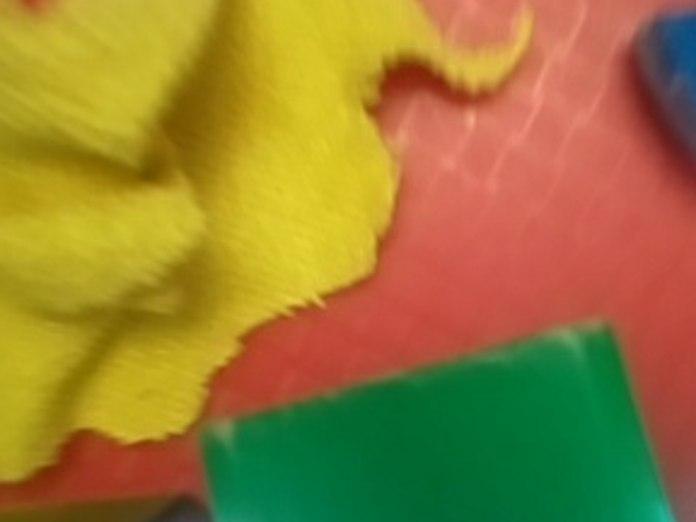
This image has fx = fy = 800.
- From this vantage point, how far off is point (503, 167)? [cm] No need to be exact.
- around 13 centimeters
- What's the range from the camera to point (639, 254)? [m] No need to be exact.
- around 0.13 meters
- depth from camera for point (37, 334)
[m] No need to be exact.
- around 0.13 meters
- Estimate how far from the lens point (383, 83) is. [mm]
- around 133 millimeters
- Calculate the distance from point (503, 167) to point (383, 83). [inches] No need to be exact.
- around 1 inch
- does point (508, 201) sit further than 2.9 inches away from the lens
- yes
